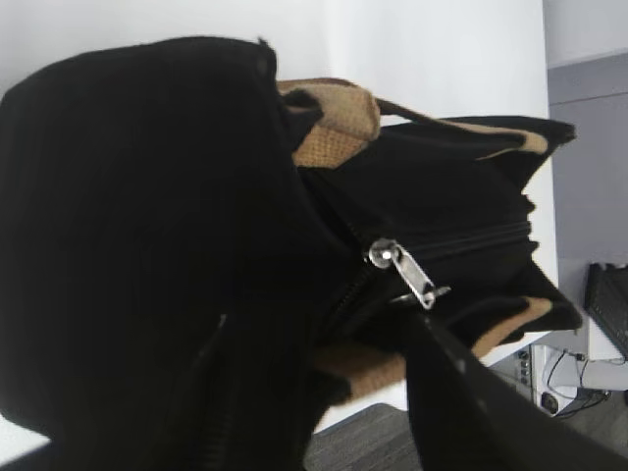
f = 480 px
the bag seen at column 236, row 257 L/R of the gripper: Left.
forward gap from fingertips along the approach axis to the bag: 35 millimeters.
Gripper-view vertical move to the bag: Up.
